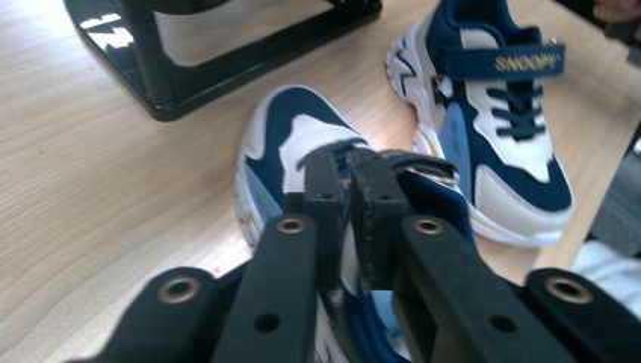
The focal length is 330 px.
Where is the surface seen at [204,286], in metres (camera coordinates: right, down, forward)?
(-0.022, 0.020, 0.062)

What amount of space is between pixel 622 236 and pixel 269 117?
4.873 ft

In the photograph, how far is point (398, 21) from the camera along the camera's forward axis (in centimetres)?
36.9

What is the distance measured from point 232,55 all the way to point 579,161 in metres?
0.340

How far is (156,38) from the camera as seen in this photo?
0.194m

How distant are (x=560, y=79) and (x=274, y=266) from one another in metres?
0.451

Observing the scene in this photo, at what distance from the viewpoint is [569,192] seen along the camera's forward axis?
0.221m

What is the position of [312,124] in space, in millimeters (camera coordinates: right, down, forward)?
(-5, -35, 205)

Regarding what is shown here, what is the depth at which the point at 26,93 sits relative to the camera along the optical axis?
0.229 m

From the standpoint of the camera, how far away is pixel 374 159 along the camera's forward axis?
0.367 feet

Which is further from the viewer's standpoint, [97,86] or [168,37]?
[168,37]

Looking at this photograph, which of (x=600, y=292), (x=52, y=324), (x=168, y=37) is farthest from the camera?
(x=168, y=37)

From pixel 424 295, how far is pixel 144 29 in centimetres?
20.2

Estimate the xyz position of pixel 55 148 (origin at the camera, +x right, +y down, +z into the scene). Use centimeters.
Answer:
(-17.4, -2.1, 21.4)

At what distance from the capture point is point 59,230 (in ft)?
0.623

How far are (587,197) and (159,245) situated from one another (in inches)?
13.89

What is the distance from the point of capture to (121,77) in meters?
0.243

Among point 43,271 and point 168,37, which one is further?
point 168,37

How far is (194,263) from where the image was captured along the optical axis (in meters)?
0.196

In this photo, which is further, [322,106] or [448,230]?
[322,106]

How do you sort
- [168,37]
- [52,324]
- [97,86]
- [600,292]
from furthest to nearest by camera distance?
[168,37], [97,86], [52,324], [600,292]

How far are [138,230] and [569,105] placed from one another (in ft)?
1.420

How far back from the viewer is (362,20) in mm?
340
